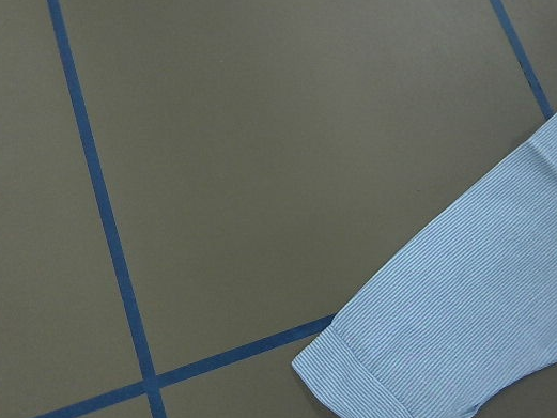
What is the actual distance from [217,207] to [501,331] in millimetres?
254

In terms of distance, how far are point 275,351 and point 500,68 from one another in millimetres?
327

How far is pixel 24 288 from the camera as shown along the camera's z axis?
1.301 ft

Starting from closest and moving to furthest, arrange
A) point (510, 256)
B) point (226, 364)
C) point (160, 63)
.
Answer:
1. point (226, 364)
2. point (510, 256)
3. point (160, 63)

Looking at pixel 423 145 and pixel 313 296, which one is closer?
pixel 313 296

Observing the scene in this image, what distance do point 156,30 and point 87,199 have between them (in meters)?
0.17

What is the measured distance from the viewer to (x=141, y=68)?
1.450ft

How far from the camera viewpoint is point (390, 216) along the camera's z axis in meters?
0.42

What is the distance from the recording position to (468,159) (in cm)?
43.5

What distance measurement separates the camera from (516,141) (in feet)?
1.45

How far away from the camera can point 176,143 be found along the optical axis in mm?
428

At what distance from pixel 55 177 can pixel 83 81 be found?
0.09 metres

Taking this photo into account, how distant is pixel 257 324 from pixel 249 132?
163 mm

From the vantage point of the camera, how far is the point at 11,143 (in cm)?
42.2

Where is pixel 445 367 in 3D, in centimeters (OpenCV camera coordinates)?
(13.2, 12.5, 39.1)

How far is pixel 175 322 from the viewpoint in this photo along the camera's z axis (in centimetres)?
39.5

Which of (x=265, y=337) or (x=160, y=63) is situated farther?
(x=160, y=63)

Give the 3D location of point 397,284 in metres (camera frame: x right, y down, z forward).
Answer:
(0.098, 0.062, 0.407)

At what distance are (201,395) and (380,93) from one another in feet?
0.97

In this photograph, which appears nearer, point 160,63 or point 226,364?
point 226,364

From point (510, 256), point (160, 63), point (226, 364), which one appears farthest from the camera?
point (160, 63)

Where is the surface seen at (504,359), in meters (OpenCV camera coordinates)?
(0.180, 0.121, 0.394)

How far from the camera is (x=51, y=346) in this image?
387mm
